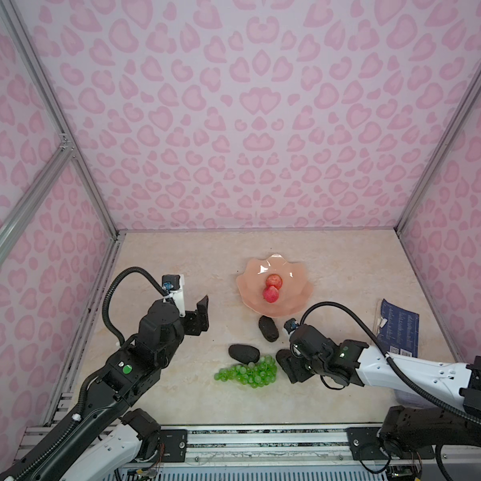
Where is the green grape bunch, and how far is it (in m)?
(262, 373), 0.808 m
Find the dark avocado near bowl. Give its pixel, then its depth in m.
(267, 326), 0.914 m
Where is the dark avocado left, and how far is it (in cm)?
(245, 354), 85.6 cm
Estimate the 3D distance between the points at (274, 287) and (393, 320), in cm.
38.9
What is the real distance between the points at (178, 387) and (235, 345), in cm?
19.4
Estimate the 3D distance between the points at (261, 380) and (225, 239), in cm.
58.7
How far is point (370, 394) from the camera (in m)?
0.832
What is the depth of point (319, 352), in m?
0.648
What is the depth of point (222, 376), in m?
0.845
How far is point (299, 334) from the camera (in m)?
0.677
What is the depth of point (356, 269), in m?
1.104
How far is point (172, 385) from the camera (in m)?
0.847
